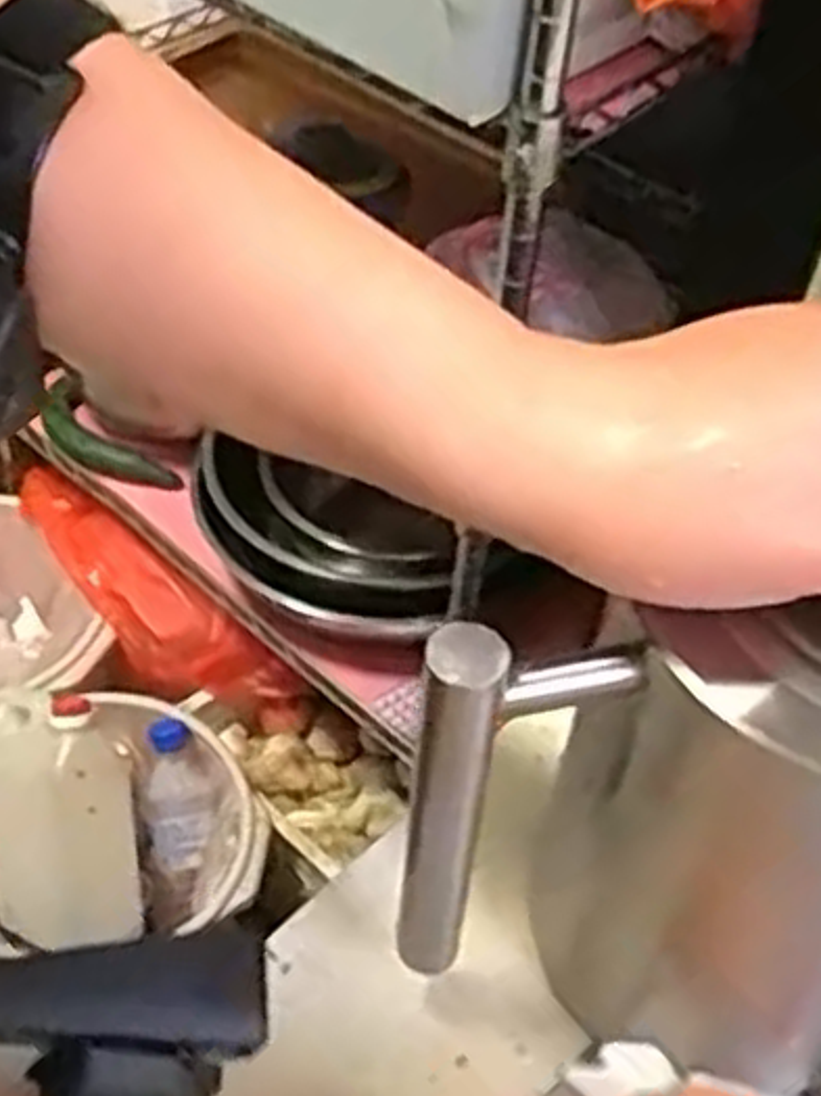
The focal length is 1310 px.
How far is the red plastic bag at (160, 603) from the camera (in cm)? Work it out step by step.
Opposite edges: (25, 469), (287, 702)
Actual size ≈ 31.3 cm
Size in pixels = √((287 − 25)² + (702 − 469)²) = 351 px
Distance = focal length × actual size / size in pixels = 1310 × 31.3 / 351 = 116.8 cm
